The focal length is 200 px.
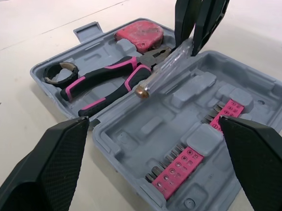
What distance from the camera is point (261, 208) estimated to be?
7.0 centimetres

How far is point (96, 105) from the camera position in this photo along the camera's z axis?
19.7cm

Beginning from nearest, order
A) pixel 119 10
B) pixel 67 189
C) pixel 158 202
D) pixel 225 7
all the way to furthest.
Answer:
pixel 67 189 → pixel 158 202 → pixel 225 7 → pixel 119 10

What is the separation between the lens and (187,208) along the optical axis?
0.139 meters

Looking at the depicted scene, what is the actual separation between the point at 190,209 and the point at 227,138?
7.2 cm

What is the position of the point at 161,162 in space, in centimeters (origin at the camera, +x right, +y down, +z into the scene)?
(1.6, 4.7, 16.2)

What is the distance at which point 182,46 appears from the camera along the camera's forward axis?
18.8cm

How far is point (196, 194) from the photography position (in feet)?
0.478

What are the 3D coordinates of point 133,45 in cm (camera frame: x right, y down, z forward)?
(-1.1, -8.1, 26.5)

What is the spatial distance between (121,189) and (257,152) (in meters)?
0.111

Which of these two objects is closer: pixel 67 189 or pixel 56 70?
pixel 67 189

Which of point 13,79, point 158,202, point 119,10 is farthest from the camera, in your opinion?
point 119,10

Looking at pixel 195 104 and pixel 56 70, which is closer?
pixel 195 104

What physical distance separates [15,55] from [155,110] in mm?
226

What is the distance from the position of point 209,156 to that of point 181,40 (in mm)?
113

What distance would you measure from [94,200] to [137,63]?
158mm

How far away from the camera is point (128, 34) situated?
0.279 meters

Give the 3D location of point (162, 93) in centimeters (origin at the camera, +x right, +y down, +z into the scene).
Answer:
(2.2, -1.3, 20.9)

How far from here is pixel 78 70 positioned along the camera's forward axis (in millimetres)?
240

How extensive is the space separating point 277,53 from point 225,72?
0.329 ft

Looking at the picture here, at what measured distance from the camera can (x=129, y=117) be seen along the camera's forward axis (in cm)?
18.9

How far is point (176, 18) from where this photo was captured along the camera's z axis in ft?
0.618

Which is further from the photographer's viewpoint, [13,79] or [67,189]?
[13,79]
